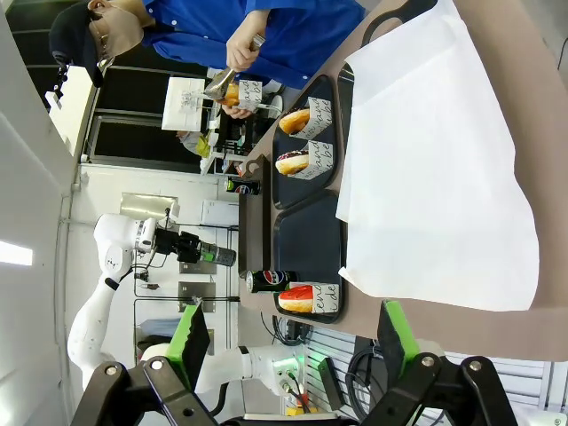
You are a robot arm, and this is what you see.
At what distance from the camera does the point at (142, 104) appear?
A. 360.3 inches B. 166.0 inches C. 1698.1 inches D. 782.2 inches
B
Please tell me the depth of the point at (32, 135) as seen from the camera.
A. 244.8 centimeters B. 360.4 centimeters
A
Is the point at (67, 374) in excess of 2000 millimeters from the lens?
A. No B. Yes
B
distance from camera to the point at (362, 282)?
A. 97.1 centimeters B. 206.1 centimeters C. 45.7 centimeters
C
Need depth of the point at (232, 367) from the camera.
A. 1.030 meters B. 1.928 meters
A
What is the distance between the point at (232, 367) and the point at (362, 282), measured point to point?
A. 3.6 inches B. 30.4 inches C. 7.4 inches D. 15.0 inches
B
